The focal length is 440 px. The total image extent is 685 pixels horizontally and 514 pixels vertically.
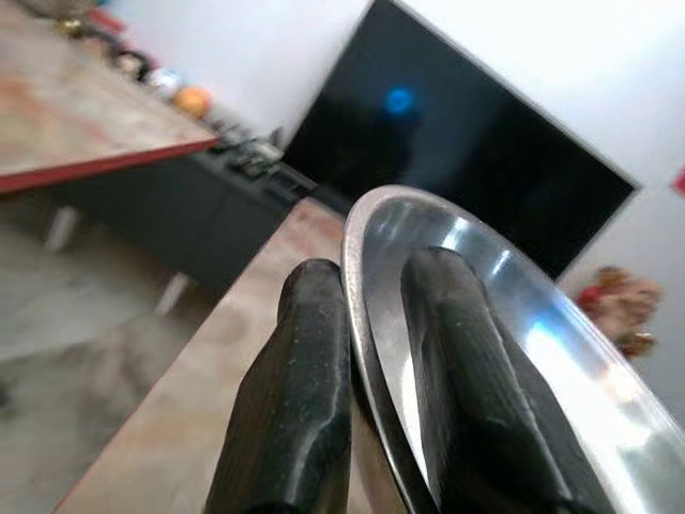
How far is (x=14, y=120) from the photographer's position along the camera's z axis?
42.8 cm

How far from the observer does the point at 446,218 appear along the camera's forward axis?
0.18 m

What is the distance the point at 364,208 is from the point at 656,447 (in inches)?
7.01

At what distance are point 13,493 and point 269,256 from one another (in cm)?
73.1

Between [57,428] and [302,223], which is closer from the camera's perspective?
[302,223]

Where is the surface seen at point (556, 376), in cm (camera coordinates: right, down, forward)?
(10.4, 6.0, 21.3)

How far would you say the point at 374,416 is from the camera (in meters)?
0.07

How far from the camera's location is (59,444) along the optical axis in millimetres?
913

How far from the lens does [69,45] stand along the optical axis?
0.79 meters

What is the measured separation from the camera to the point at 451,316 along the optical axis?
0.230 ft

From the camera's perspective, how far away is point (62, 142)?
1.486 ft

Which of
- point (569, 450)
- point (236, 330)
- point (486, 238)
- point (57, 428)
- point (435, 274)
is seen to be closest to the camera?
point (569, 450)

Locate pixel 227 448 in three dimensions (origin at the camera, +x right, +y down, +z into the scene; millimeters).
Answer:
(-17, 28, 62)

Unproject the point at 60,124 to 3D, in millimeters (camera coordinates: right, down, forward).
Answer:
(-321, -147, 484)

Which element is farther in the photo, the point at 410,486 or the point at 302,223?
the point at 302,223

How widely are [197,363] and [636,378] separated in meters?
0.26

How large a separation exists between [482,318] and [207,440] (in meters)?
0.22

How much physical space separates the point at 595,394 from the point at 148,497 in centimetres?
21.7

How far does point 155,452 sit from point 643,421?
237mm

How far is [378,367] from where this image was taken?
77 mm

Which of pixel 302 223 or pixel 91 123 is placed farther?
pixel 302 223

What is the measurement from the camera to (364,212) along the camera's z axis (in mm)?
123

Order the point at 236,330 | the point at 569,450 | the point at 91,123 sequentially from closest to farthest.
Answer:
the point at 569,450, the point at 236,330, the point at 91,123
